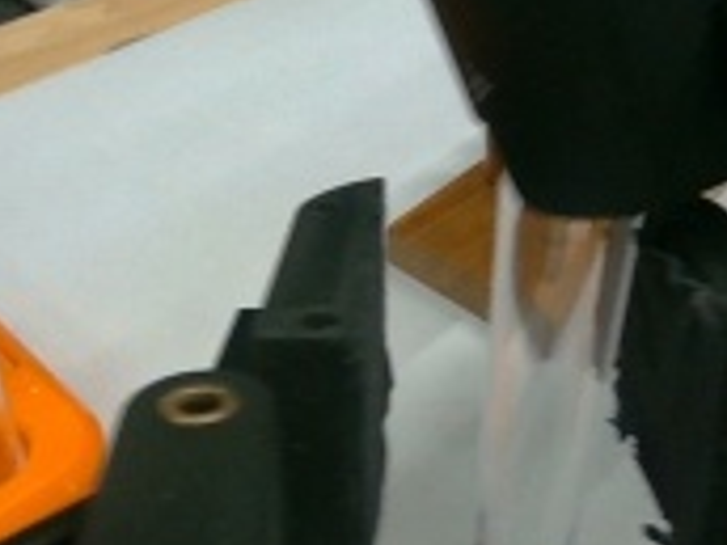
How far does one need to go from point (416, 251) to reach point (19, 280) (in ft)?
0.422

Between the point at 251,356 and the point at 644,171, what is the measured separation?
36mm

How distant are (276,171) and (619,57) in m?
0.284

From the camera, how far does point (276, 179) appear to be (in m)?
0.341

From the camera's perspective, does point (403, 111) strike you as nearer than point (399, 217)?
No

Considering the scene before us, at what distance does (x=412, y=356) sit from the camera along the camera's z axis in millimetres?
274

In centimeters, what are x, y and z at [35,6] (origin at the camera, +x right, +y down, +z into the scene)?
(-63.2, -51.7, 179.0)

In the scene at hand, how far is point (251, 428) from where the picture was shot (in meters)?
0.070

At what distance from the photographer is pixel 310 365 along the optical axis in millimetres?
77

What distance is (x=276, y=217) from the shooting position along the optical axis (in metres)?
0.324

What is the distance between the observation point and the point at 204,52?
0.414 meters

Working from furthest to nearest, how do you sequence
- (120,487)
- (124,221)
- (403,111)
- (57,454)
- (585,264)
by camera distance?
(403,111), (124,221), (57,454), (585,264), (120,487)

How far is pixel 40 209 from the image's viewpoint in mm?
330

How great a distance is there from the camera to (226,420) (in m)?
0.071

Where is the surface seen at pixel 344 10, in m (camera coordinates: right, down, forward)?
(-0.009, -0.128, 0.444)

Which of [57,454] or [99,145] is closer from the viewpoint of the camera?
[57,454]

